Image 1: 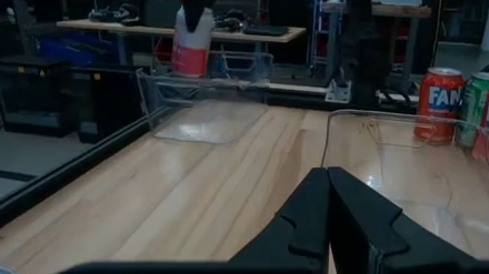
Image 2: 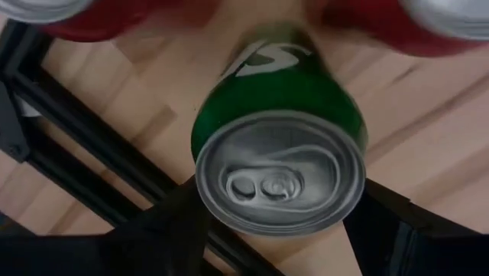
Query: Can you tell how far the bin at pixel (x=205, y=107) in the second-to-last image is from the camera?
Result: It's 66.3 cm away.
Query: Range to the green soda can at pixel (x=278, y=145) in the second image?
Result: It's 7.2 cm away.
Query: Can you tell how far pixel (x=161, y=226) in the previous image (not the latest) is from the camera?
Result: Looks like 39.8 cm.
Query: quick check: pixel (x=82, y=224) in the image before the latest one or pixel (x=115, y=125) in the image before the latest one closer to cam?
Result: Should be pixel (x=82, y=224) in the image before the latest one.
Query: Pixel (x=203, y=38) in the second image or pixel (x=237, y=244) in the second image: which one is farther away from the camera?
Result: Pixel (x=237, y=244) in the second image is further away.
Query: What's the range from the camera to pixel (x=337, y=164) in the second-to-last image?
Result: That's 52.1 cm.
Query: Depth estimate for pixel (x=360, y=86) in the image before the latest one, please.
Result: The depth is 71.0 cm.
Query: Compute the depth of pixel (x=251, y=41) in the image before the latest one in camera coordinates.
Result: Its depth is about 247.8 cm.
